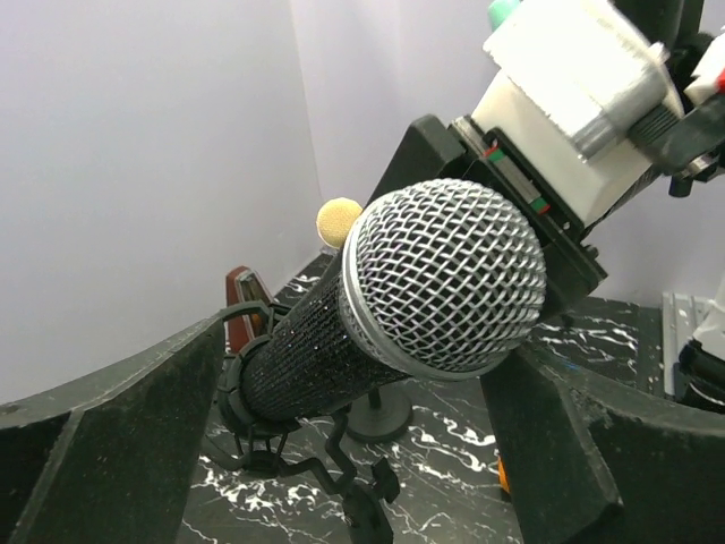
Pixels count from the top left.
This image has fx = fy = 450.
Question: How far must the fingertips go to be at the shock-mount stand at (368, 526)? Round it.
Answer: roughly 6in

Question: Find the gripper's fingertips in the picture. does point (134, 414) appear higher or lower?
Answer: lower

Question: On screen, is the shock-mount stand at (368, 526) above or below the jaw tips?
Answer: below

